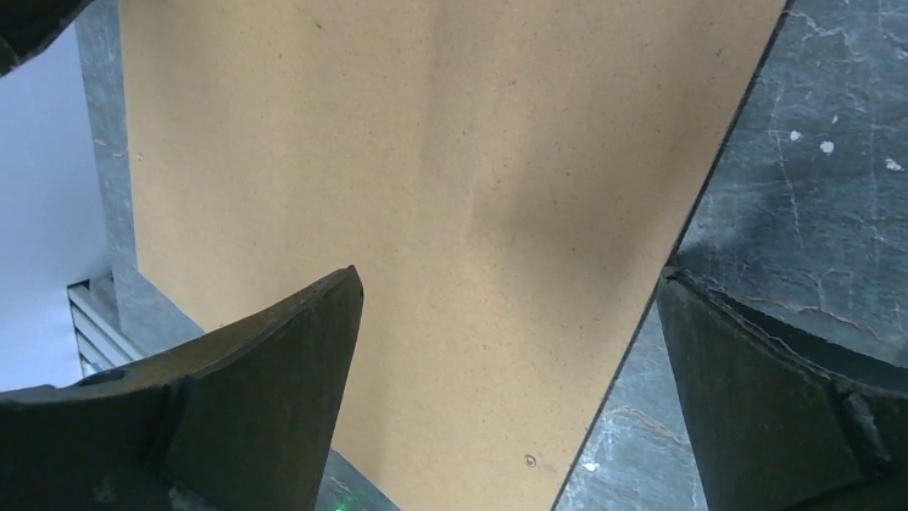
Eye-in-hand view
Query: What is the depth value of the brown backing board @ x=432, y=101?
Result: 182 millimeters
Query: Should the end effector go left or right so it's aligned with the brown backing board?
Result: Left
